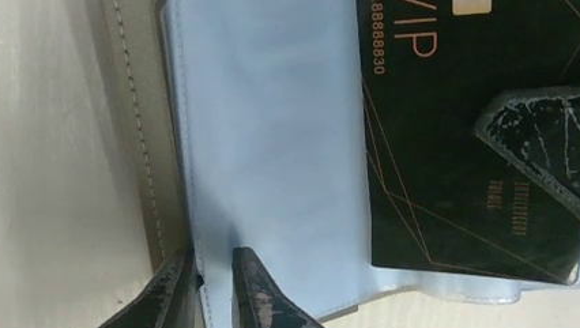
Which has the larger depth value, pixel (159, 23) or pixel (482, 181)?
Answer: pixel (482, 181)
What's the z-distance of pixel (343, 282) from the camera? (Unit: centimeters)
Answer: around 17 cm
Compute the depth of pixel (481, 94) in camera coordinates. (Unit: centimeters)
Answer: around 15 cm
What's the depth of pixel (505, 271) in this frame? (Unit: centimeters)
Answer: around 16 cm
If you measured from the camera, would pixel (430, 12) or pixel (55, 67) be closer?
Answer: pixel (55, 67)
